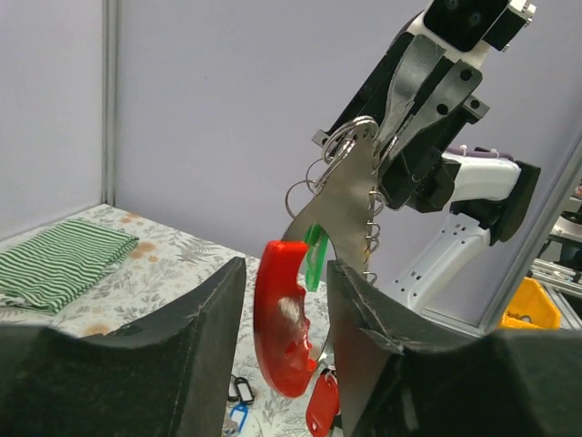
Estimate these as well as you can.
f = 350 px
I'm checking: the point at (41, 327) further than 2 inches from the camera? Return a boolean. false
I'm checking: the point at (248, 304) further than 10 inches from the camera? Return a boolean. true
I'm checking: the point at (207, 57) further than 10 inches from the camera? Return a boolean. true
